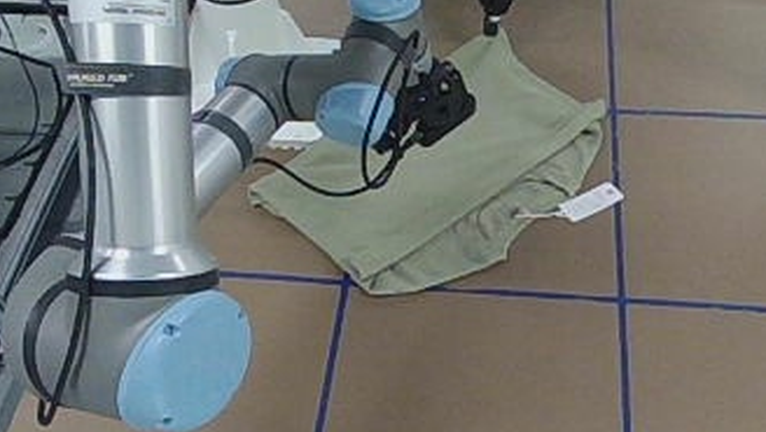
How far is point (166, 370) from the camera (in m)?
0.645
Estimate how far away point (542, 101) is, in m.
1.475
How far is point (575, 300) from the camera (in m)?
1.234
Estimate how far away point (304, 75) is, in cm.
93.6
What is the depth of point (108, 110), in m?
0.630
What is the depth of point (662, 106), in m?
1.476
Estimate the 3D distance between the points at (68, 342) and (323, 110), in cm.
37.0
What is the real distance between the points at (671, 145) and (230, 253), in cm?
72.7
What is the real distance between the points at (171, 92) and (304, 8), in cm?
107.1
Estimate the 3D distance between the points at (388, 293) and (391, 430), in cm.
21.5
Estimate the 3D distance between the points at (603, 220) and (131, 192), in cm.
82.0
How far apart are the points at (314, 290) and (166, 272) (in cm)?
59.1
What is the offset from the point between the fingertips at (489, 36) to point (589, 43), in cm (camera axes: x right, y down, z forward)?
18.5, -0.4, 5.2
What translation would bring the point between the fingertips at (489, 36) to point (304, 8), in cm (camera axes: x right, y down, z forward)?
-34.5, -8.9, 11.3
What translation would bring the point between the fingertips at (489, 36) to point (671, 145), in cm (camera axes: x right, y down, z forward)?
29.6, 21.3, -10.0
